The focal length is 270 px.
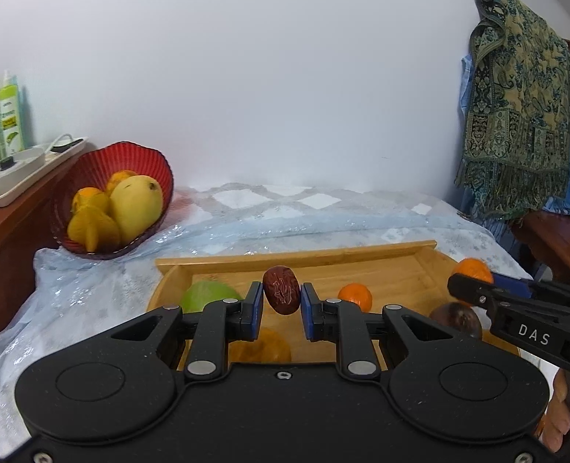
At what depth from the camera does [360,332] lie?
79 millimetres

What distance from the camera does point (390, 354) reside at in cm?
8.3

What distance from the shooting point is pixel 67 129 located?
1.485 feet

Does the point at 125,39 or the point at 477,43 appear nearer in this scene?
the point at 125,39

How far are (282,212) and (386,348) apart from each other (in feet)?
1.256

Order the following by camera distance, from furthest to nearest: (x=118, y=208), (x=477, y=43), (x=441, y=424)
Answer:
(x=477, y=43)
(x=118, y=208)
(x=441, y=424)

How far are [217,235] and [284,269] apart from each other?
0.759 ft

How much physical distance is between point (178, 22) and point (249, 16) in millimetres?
141

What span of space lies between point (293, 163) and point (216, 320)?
1.783 ft

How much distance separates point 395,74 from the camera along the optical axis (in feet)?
1.649

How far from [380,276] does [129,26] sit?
0.639 metres

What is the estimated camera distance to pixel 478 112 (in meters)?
0.521

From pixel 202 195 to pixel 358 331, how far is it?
1.577 ft

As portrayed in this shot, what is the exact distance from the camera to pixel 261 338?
0.188 meters

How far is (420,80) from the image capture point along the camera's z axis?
0.513 metres

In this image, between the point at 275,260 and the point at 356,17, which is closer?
the point at 275,260

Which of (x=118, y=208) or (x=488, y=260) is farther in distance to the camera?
(x=488, y=260)

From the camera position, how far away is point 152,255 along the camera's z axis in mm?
331

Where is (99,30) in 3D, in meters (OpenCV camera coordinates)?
(-0.390, -0.417, 0.351)

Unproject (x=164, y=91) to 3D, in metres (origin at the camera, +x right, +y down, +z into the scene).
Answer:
(-0.245, -0.285, 0.465)

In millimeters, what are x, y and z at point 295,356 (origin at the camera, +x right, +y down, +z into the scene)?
(10, 112, 226)

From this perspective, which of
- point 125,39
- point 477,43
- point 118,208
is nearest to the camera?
point 118,208

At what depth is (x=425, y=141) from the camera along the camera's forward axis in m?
0.604
